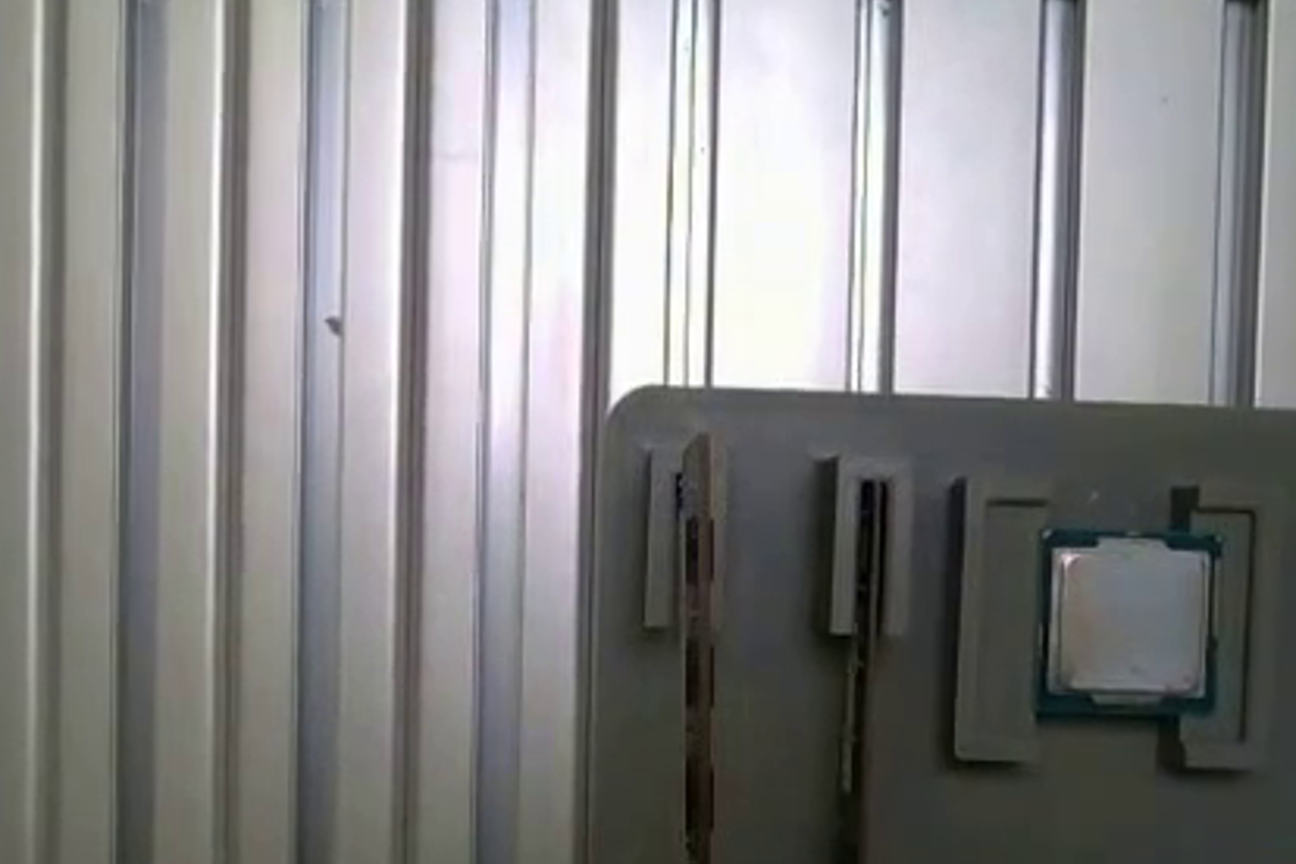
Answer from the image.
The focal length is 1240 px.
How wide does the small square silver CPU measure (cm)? 3.3 centimetres.
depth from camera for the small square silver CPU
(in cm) 24.8 centimetres.
